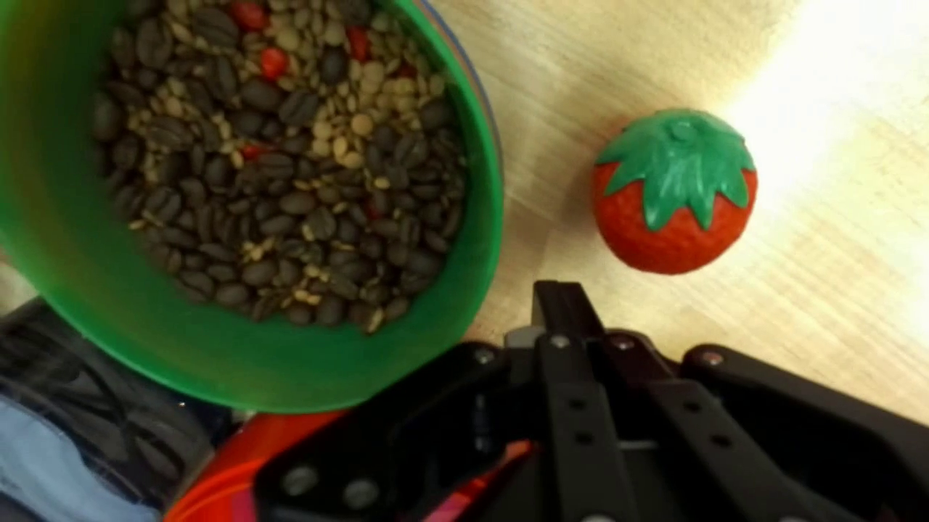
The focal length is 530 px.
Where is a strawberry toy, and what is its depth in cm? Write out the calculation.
Location: (676, 178)
Opposite edges: (646, 117), (703, 266)
Size in pixels = sqrt((703 - 646)**2 + (266 - 117)**2) = 160 px
Real size ~ 4.1 cm
Distance = focal length * real size / size in pixels = 530 * 4.1 / 160 = 13.6 cm
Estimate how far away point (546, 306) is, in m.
0.149
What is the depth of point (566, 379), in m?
0.105
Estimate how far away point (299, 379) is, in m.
0.158
